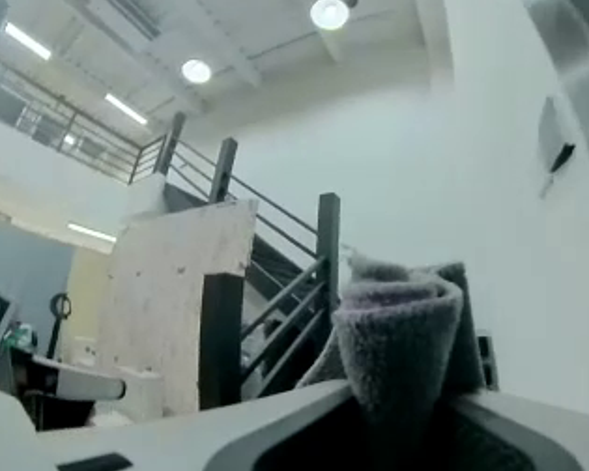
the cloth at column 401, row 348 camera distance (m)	0.07
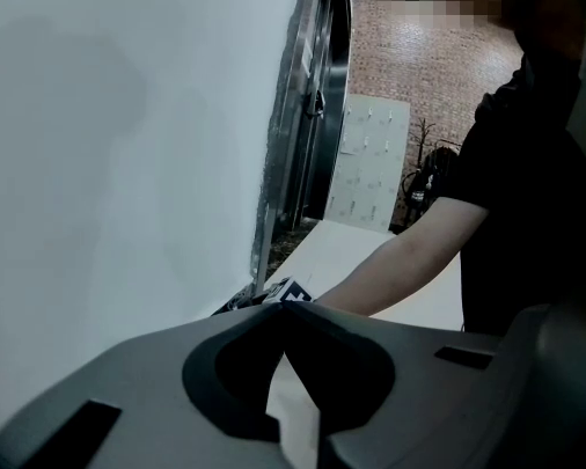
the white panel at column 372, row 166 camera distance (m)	2.00
